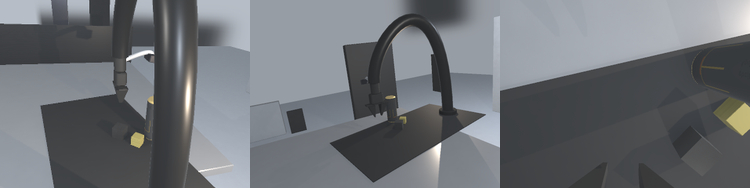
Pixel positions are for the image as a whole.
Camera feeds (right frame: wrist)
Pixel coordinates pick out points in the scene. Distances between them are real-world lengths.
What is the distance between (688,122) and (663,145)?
4.7 centimetres

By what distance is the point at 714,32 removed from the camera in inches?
8.25

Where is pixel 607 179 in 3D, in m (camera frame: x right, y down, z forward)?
(-0.026, 0.126, 0.248)

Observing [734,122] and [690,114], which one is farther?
[690,114]

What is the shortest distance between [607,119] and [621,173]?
0.085m

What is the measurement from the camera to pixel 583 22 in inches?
8.13

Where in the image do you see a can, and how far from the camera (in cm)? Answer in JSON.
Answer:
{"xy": [734, 71], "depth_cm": 13.0}

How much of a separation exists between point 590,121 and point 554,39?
0.389ft

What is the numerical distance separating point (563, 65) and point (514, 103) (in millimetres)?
87

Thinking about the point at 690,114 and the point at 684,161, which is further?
the point at 690,114

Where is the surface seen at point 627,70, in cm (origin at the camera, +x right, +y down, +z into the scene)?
(0.4, -3.1, 21.6)

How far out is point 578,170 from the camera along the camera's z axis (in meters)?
0.245

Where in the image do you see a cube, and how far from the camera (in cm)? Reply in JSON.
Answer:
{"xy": [736, 115], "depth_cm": 19.8}

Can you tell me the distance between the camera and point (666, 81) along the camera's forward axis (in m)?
0.219

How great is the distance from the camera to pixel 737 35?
0.211 m

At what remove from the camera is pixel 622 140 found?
0.774 ft

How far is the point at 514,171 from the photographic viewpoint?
0.245 m

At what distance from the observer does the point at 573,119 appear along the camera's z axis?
0.752 feet
